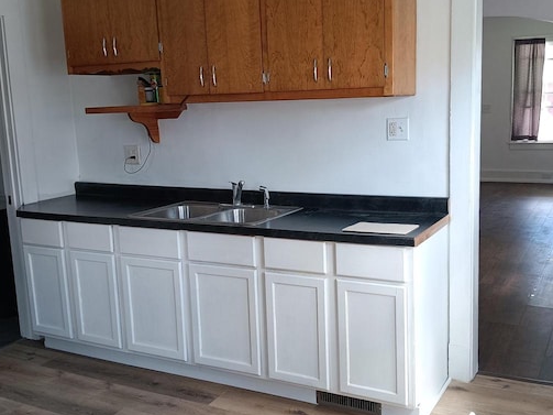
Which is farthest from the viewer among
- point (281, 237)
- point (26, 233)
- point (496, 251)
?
point (496, 251)

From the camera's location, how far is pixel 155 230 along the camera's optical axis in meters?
3.09

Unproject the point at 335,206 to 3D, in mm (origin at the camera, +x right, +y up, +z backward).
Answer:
(302, 6, -3194)

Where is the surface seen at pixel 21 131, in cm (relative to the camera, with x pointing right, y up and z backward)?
(-146, 44, -368)

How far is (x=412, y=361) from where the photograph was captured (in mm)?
2550

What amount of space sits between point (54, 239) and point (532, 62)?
8036mm

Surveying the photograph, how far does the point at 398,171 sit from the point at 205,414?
1443 mm

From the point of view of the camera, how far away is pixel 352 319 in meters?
2.63

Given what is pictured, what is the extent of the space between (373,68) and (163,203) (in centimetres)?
159

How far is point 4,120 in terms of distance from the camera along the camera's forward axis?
3642mm

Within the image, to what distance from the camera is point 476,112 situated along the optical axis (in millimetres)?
2868

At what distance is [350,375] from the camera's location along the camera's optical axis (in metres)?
2.69

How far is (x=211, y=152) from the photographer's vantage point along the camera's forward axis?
3562mm

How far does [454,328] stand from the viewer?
3006 millimetres

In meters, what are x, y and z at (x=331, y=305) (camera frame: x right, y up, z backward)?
(0.23, -0.42, -2.67)

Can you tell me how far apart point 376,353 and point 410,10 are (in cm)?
150

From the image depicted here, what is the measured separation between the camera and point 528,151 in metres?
9.58

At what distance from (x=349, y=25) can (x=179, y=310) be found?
61.2 inches

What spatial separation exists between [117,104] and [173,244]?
1.22 metres

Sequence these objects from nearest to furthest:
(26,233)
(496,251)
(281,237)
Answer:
(281,237) → (26,233) → (496,251)

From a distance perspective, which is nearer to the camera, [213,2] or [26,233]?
[213,2]

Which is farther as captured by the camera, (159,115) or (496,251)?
(496,251)

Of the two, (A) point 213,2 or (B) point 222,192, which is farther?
(B) point 222,192
